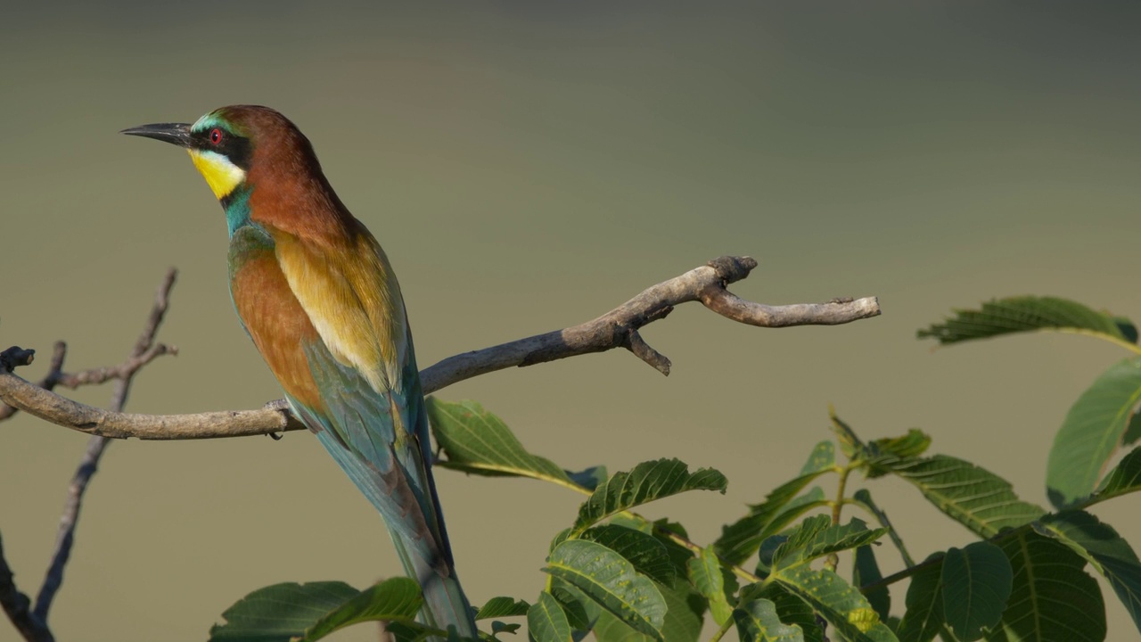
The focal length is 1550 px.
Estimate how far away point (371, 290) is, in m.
0.676
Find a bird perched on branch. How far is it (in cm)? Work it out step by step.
Location: (329, 329)
Endpoints: (228, 110), (471, 635)
Span in the image = √((471 - 228)² + (635 - 110)²) = 579 px
Physical span ≈ 24.9 cm
Depth = focal length · physical span / span in the image = 1550 · 24.9 / 579 = 66.7 cm
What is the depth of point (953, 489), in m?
0.494
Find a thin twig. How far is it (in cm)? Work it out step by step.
Location: (101, 443)
Endpoints: (36, 614), (172, 268)
Span in the image = √((172 - 36)² + (614 - 268)²) = 372 px
Physical span ≈ 13.4 cm
Depth = focal length · physical span / span in the image = 1550 · 13.4 / 372 = 55.8 cm
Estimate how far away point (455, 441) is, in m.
0.508
